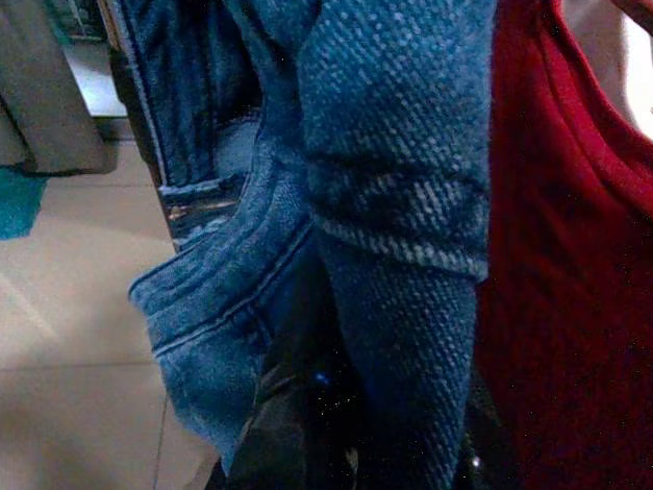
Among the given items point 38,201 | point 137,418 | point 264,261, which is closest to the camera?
point 264,261

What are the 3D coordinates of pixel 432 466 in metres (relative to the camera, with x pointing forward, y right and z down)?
(0.057, 0.014, 0.030)

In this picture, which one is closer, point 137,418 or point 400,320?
point 400,320

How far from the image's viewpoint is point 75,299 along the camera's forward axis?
34.87 inches

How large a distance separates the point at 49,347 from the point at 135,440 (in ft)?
0.870

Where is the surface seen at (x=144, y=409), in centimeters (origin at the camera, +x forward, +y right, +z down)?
(78.1, -33.7, 30.4)

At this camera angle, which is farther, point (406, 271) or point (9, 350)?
point (9, 350)

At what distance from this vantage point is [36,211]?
100.5cm

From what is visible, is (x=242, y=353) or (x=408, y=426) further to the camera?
(x=242, y=353)

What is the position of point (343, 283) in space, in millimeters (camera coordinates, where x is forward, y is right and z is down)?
(59, 2, 5)

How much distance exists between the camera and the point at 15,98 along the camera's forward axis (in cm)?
87.7

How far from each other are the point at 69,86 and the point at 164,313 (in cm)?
99.5

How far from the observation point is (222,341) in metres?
0.108

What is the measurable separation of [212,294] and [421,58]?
0.259 feet

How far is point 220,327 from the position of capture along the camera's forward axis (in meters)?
0.109

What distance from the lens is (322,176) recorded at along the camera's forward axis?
6.0cm

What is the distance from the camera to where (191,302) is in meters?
0.112

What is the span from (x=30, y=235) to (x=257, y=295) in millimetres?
1084

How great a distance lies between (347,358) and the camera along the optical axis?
0.063 metres

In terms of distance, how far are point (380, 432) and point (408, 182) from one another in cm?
3.5

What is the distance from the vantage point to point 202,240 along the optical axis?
12.2 cm

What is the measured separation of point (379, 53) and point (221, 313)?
0.078 meters

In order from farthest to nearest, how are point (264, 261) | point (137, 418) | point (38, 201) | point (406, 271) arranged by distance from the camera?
point (38, 201) → point (137, 418) → point (264, 261) → point (406, 271)
